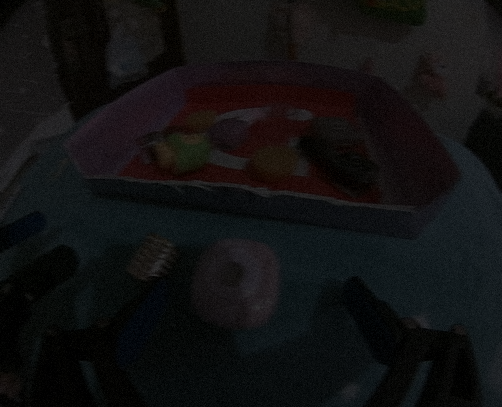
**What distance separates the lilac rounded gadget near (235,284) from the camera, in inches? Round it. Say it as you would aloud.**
Four inches.

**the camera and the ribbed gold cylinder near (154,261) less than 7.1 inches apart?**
Yes.

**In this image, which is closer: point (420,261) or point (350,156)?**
Point (420,261).

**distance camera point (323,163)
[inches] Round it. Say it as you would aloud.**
Seven inches.

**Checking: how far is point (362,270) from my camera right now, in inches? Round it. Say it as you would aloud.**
Five inches.

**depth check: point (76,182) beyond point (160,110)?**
No.

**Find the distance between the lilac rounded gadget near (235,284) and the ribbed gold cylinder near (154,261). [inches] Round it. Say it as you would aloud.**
Two inches.

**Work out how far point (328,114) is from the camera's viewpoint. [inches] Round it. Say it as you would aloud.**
Ten inches.

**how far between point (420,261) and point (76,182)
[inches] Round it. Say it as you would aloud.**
Fifteen inches.

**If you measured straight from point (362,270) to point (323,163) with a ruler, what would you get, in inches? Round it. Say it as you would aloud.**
Four inches.

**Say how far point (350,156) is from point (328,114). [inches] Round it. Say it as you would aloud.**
Five inches.

